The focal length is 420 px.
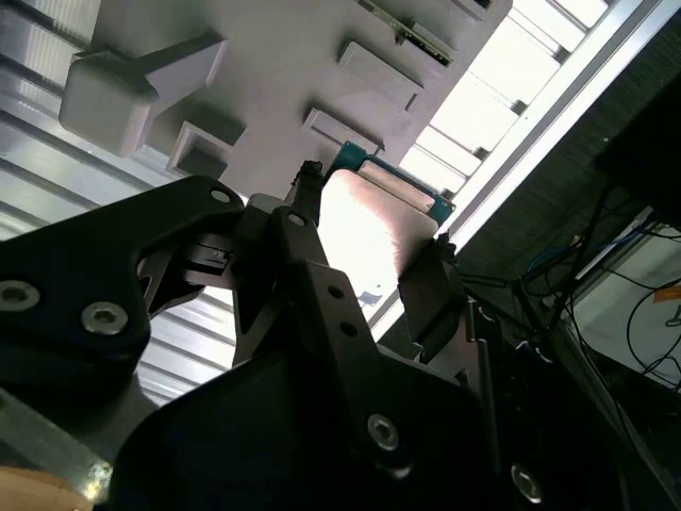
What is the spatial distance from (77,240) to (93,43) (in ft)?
0.874

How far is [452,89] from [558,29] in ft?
0.240

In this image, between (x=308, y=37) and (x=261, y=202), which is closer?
(x=261, y=202)

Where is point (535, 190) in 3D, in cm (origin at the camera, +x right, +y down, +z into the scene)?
(57.8, -18.6, 123.4)

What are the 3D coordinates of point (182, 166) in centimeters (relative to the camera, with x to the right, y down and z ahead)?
(-10.4, -5.8, 28.2)

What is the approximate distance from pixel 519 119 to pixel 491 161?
0.035 m

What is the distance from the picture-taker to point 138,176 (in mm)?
330

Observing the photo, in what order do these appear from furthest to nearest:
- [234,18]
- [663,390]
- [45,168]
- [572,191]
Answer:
[663,390] > [572,191] > [45,168] > [234,18]

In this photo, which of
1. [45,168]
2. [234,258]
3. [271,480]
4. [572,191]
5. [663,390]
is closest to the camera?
[271,480]

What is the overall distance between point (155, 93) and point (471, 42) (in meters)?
0.199

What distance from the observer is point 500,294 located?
1350 millimetres

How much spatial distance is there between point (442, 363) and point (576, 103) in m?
0.263

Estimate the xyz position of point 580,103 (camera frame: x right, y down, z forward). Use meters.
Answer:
(0.168, -0.104, 0.291)

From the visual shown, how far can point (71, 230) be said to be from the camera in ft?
0.246

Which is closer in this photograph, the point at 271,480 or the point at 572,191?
the point at 271,480

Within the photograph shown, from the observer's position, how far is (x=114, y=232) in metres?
0.079

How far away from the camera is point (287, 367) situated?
7.5cm

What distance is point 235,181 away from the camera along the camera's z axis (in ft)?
1.058

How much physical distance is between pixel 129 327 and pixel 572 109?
1.056 ft

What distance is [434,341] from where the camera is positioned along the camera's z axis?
127 mm

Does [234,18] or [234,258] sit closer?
[234,258]

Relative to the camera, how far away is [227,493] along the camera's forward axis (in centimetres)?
5.3

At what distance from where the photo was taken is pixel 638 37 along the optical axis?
0.268 metres
